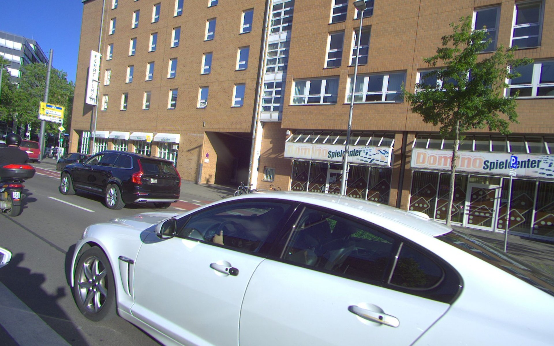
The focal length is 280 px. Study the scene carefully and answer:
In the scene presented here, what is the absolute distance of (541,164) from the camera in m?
12.2

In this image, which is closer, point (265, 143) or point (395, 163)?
point (395, 163)

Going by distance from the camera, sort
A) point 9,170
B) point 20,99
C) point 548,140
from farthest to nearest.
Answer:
point 20,99
point 548,140
point 9,170

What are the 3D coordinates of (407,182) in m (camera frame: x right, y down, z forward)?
(7.30, 0.09, 16.05)

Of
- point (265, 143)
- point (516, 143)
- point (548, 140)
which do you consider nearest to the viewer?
point (548, 140)

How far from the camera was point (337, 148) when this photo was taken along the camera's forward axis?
1702cm

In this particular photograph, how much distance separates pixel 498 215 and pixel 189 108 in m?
22.8

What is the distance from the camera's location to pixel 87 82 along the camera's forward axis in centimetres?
3437

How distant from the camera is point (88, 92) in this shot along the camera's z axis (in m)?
31.9

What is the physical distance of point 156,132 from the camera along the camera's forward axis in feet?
88.2

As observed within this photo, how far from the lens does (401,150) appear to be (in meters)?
15.9

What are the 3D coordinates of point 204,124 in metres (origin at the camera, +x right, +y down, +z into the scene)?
(-6.10, -4.53, 23.60)

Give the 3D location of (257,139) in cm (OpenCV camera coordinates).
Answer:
(-154, -293, 2096)

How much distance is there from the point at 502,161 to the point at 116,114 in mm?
33289

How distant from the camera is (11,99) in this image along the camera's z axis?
62713mm

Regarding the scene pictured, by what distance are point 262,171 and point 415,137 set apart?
10502mm

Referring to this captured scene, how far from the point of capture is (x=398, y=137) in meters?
15.9

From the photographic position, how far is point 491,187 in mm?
14251

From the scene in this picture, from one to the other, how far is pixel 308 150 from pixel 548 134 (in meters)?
11.4

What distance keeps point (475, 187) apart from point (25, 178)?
58.0 ft

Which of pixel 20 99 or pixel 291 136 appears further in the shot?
pixel 20 99

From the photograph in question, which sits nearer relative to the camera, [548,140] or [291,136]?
[548,140]

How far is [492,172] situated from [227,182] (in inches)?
783
